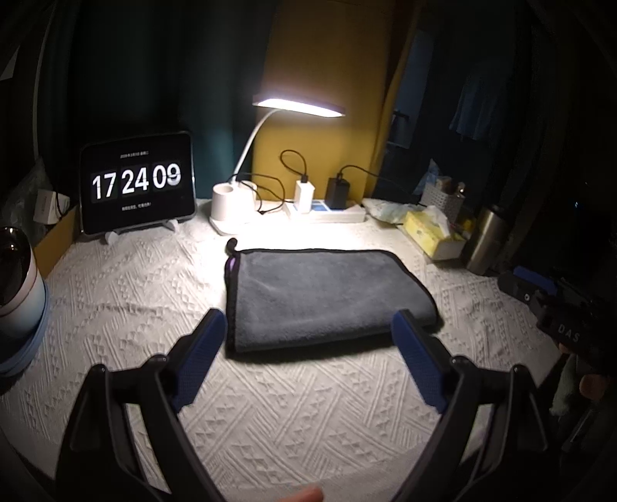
For the spot at (120, 357) versus the spot at (276, 281), closer to the camera is the spot at (120, 357).
In camera coordinates, the spot at (241, 418) has a depth of 18 centimeters.
As the crow flies, the spot at (351, 139) to the spot at (203, 389) is 53 centimeters.
The spot at (351, 139) lies at roughly 49 centimeters from the camera.
